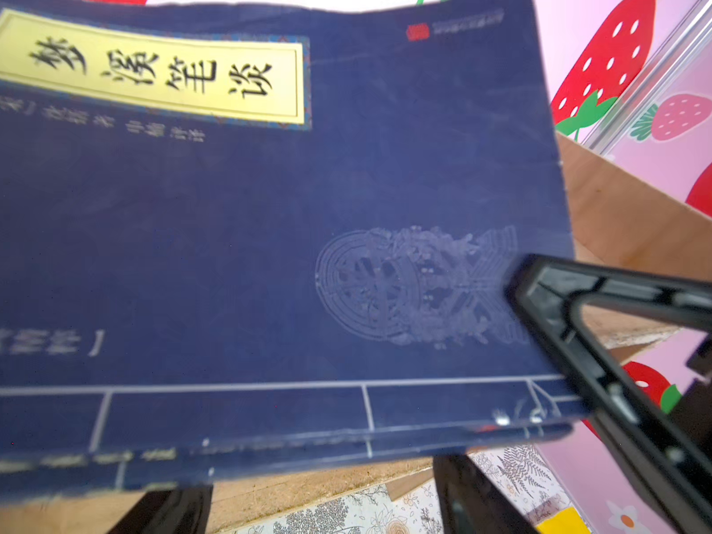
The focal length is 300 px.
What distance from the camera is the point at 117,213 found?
3.03 inches

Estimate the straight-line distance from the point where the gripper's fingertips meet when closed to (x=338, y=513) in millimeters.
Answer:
442

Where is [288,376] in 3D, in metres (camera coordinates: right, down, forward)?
(-0.016, 0.024, 0.068)

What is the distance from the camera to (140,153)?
8.7cm

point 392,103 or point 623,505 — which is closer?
point 392,103

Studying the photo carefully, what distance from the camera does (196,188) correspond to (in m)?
0.087

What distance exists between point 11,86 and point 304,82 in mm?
93

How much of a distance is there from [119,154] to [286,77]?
6.2 cm

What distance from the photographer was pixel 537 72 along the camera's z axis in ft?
0.381

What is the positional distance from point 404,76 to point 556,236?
74 millimetres

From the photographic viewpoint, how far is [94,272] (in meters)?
0.068

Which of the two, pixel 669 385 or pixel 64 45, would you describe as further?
pixel 669 385

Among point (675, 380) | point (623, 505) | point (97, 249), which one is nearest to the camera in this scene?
point (97, 249)

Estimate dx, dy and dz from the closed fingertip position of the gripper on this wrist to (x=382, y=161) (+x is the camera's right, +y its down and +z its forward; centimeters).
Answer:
(1.9, -8.9, 1.4)

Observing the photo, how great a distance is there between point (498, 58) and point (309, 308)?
0.109 metres

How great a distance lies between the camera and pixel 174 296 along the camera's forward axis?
7.1 centimetres

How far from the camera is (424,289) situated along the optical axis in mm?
90

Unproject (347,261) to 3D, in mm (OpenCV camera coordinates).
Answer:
(-3, -1, 89)

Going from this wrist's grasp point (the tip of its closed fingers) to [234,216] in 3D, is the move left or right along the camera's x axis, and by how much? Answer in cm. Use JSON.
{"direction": "left", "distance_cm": 2.6}

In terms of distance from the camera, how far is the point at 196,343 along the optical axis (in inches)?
2.59

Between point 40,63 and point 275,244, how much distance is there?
0.319 ft

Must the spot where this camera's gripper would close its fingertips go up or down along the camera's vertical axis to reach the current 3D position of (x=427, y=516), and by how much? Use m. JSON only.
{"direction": "down", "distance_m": 0.318}

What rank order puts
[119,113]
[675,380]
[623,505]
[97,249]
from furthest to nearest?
[623,505], [675,380], [119,113], [97,249]

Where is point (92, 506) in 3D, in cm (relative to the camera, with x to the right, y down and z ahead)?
(-18.8, 15.9, 18.6)

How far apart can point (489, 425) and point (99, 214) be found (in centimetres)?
11.4

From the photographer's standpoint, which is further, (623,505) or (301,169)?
(623,505)

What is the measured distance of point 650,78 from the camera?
1.838 feet
